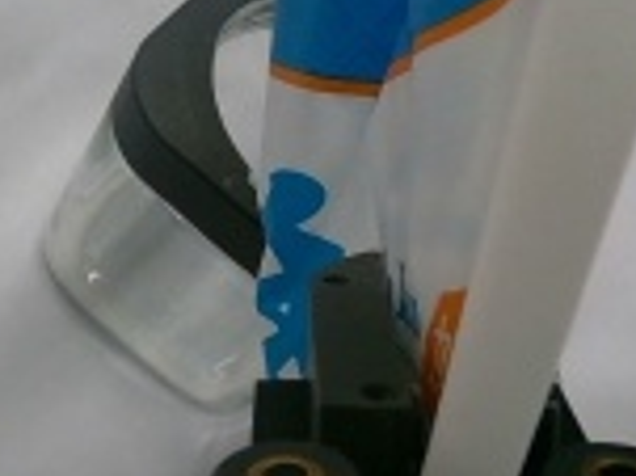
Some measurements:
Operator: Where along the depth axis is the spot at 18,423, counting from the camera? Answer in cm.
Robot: 21.2cm
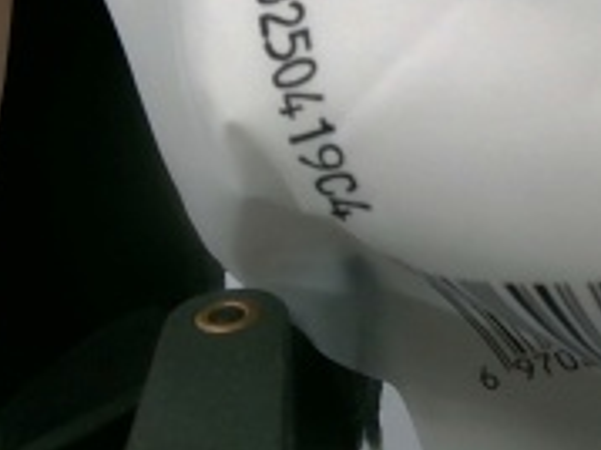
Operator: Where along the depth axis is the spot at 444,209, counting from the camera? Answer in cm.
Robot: 6.9cm
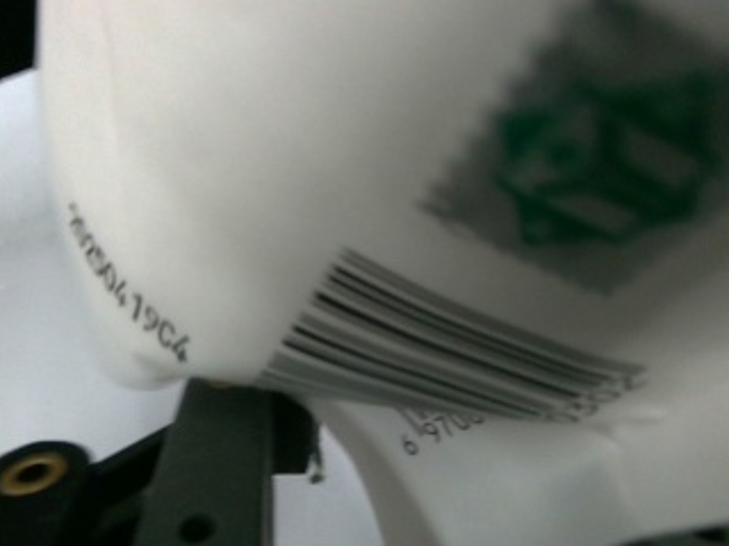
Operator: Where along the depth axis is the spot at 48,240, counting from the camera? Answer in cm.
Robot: 18.3cm
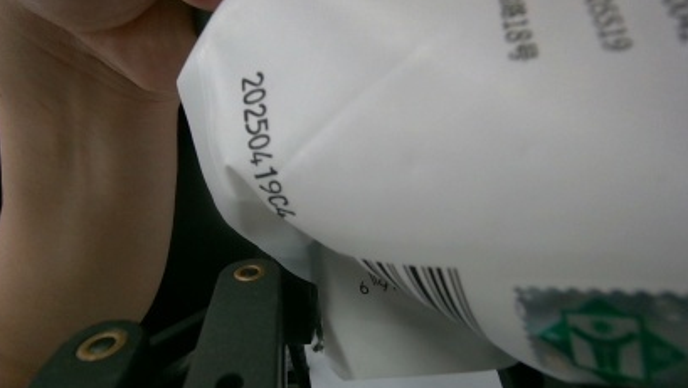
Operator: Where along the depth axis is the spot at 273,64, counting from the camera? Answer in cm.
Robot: 6.7cm
